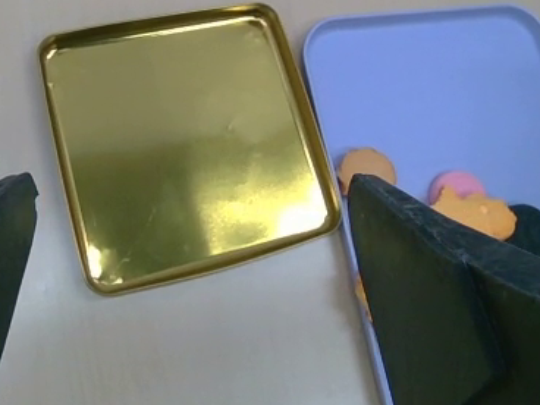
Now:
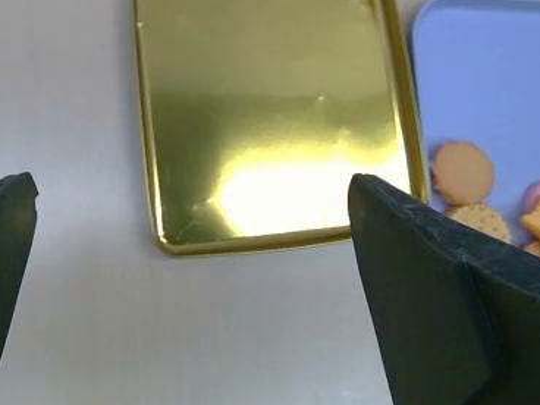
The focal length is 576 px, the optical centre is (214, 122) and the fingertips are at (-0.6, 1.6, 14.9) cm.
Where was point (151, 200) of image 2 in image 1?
[79, 245]
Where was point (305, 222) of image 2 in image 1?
[231, 243]
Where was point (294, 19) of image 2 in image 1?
[195, 60]
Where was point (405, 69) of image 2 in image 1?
[302, 91]
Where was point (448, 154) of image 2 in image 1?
[351, 162]
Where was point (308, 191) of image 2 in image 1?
[230, 213]
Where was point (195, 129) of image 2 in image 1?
[114, 171]
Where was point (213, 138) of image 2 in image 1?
[132, 177]
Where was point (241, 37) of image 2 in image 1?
[147, 82]
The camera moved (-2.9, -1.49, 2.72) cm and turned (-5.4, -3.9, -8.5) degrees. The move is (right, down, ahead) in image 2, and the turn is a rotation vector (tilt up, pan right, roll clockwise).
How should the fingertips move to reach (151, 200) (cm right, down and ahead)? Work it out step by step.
Match in image 1: (79, 245)
Lens distortion: small
Corrected for the turn = (79, 245) rotated by (5.4, 3.9, 8.5) degrees = (109, 170)
Parallax in x = 109 - 151 = -42 px
Pixels from centre = 109 - 214 = -105 px
Depth = (focal length * move right - pixels from centre * move ahead) / parallax = (576 * (-2.9) - (-105) * 2.72) / (-42) = (-1670.4 - (-285.6)) / (-42) = -1384.8 / (-42) = 33.0 cm
Right of the camera = (x - centre x) * depth / focal length = (151 - 214) * 33.0 / 576 = -3.6 cm
Down from the camera = (y - centre y) * depth / focal length = (200 - 122) * 33.0 / 576 = 4.5 cm
Offset = (right, down, depth) - fingertips = (-3.6, 4.5, 33.0) - (-0.6, 1.6, 14.9) = (-3.0, 2.9, 18.1) cm
Between the fingers? no
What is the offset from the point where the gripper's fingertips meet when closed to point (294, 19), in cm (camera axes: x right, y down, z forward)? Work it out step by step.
Match in image 1: (195, 60)
Lens distortion: small
Corrected for the turn = (195, 60) rotated by (5.4, 3.9, 8.5) degrees = (248, 5)
Parallax in x = 248 - 294 = -46 px
Pixels from centre = 248 - 214 = 34 px
Depth = (focal length * move right - pixels from centre * move ahead) / parallax = (576 * (-2.9) - 34 * 2.72) / (-46) = (-1670.4 - 92.48) / (-46) = -1762.88 / (-46) = 38.3 cm
Right of the camera = (x - centre x) * depth / focal length = (294 - 214) * 38.3 / 576 = 5.3 cm
Down from the camera = (y - centre y) * depth / focal length = (19 - 122) * 38.3 / 576 = -6.8 cm
Offset = (right, down, depth) - fingertips = (5.3, -6.8, 38.3) - (-0.6, 1.6, 14.9) = (5.9, -8.4, 23.4) cm
Between the fingers? no
